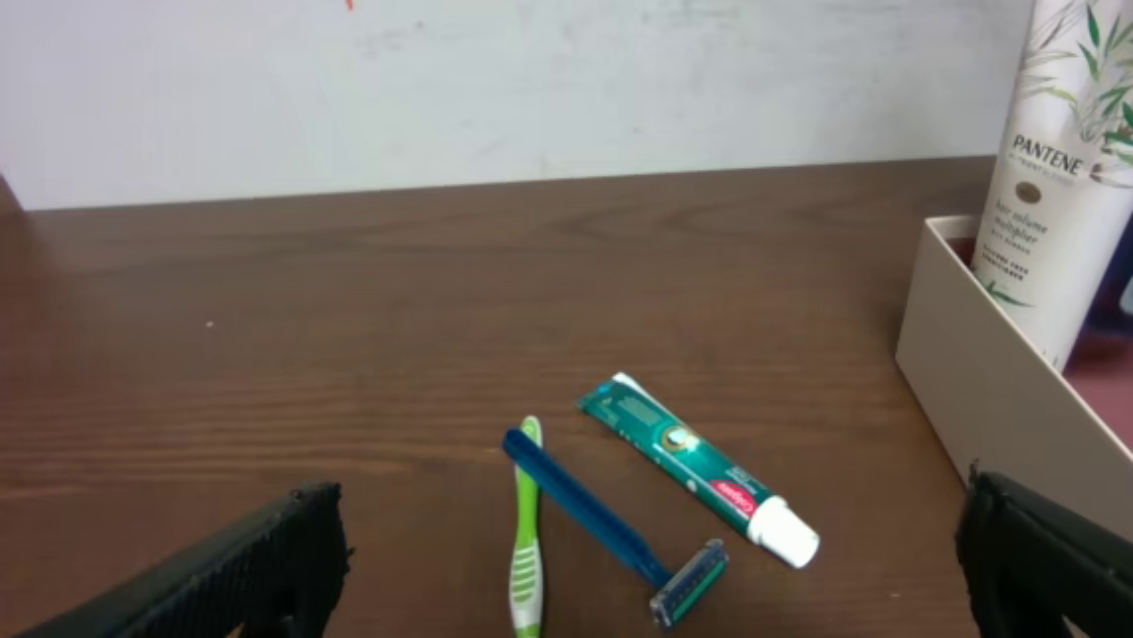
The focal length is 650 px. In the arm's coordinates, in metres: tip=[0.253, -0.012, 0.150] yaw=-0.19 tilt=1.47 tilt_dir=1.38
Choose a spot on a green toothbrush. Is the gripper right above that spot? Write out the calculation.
Green toothbrush: pixel (525, 561)
Going straight down, the gripper lands: below the picture
Offset right in the picture ≈ -0.047 m
Offset up in the picture ≈ 0.094 m
Picture right, in the arm's axes = (cos(yaw), sin(yaw)) = (cos(-0.19), sin(-0.19)) = (0.982, -0.189)
Picture up, in the arm's axes = (-sin(yaw), cos(yaw)) = (0.189, 0.982)
Move = offset right × picture right + offset up × picture up = -0.047 × (0.982, -0.189) + 0.094 × (0.189, 0.982) = (-0.028, 0.101) m
New position = tip + move = (0.253, -0.012) + (-0.028, 0.101) = (0.225, 0.089) m
Distance to move = √((-0.028)² + 0.101²) = 0.105 m
Lined up (within 0.02 m)? 0.105 ≥ 0.02, so no
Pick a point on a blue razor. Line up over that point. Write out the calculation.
Blue razor: pixel (680, 587)
Going straight down, the gripper lands: below the picture
Offset right in the picture ≈ 0.014 m
Offset up in the picture ≈ 0.084 m
Picture right, in the arm's axes = (cos(yaw), sin(yaw)) = (cos(-0.19), sin(-0.19)) = (0.982, -0.189)
Picture up, in the arm's axes = (-sin(yaw), cos(yaw)) = (0.189, 0.982)
Move = offset right × picture right + offset up × picture up = 0.014 × (0.982, -0.189) + 0.084 × (0.189, 0.982) = (0.030, 0.080) m
New position = tip + move = (0.253, -0.012) + (0.030, 0.080) = (0.283, 0.068) m
Distance to move = √(0.030² + 0.080²) = 0.085 m
Already lined up (within 0.02 m)? 0.085 ≥ 0.02, so no
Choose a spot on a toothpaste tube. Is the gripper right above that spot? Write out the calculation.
Toothpaste tube: pixel (622, 407)
Going straight down, the gripper lands: below the picture
Offset right in the picture ≈ -0.010 m
Offset up in the picture ≈ 0.183 m
Picture right, in the arm's axes = (cos(yaw), sin(yaw)) = (cos(-0.19), sin(-0.19)) = (0.982, -0.189)
Picture up, in the arm's axes = (-sin(yaw), cos(yaw)) = (0.189, 0.982)
Move = offset right × picture right + offset up × picture up = -0.010 × (0.982, -0.189) + 0.183 × (0.189, 0.982) = (0.025, 0.182) m
New position = tip + move = (0.253, -0.012) + (0.025, 0.182) = (0.278, 0.170) m
Distance to move = √(0.025² + 0.182²) = 0.184 m
Lined up (within 0.02 m)? 0.184 ≥ 0.02, so no
